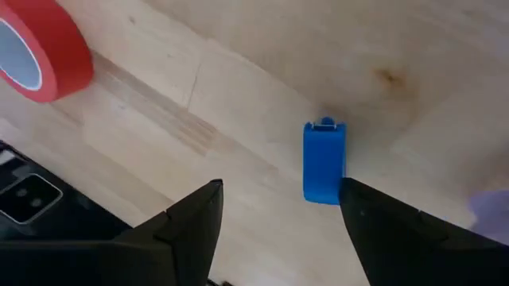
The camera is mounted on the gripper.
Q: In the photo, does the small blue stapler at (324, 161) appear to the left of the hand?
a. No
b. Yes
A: a
